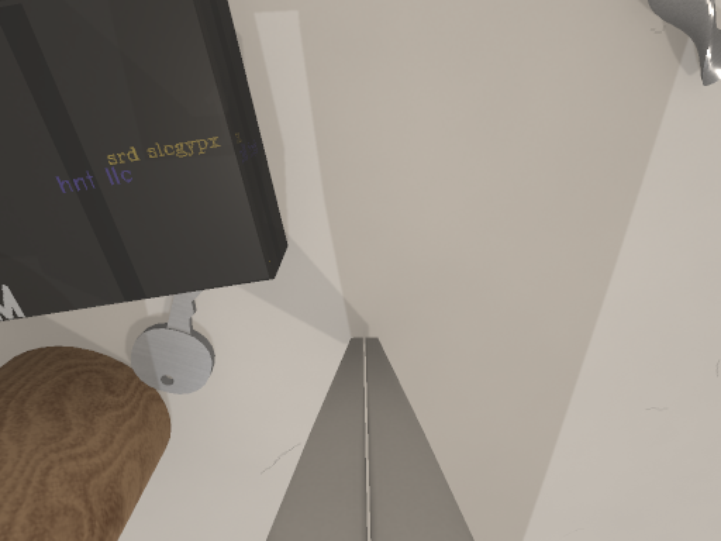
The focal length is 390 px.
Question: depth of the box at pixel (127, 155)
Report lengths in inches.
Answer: 3.0 inches

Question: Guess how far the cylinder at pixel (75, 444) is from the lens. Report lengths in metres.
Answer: 0.095 metres

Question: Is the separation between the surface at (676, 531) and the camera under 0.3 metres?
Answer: Yes

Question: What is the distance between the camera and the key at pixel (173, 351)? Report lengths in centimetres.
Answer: 11.7 centimetres

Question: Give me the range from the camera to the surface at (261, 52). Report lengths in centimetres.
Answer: 9.0 centimetres

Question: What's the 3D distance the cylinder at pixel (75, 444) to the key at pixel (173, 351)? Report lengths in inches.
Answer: 1.2 inches

